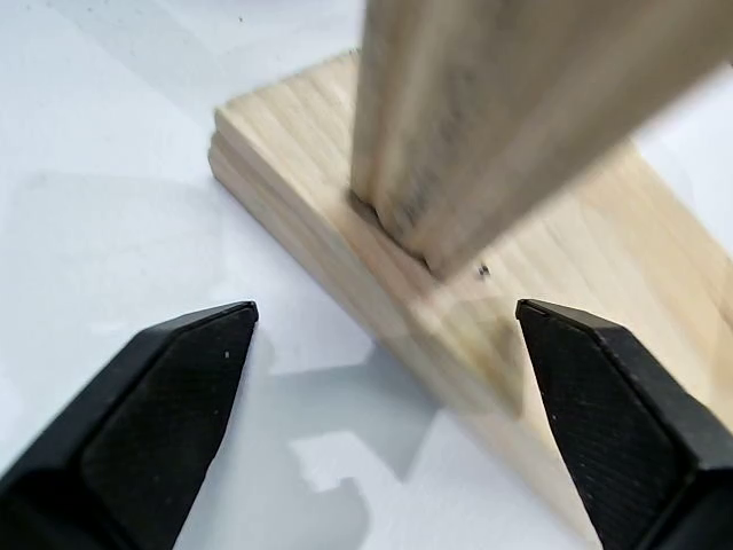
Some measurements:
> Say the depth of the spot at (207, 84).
Its depth is about 130 mm.
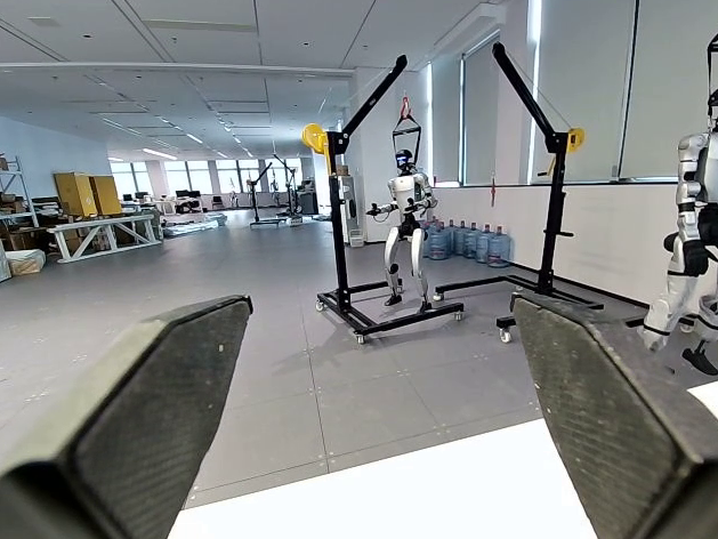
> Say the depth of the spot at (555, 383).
Its depth is about 77 mm.
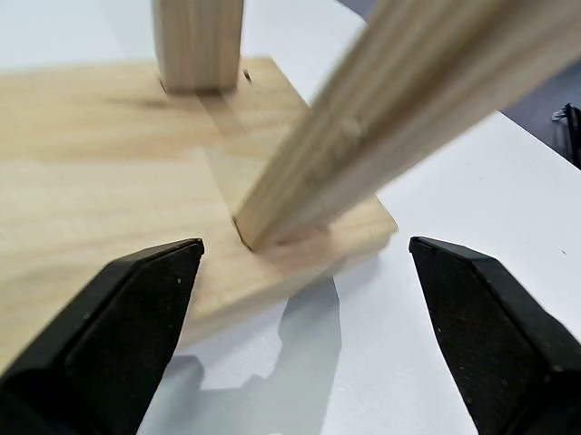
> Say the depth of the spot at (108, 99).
Its depth is about 135 mm.
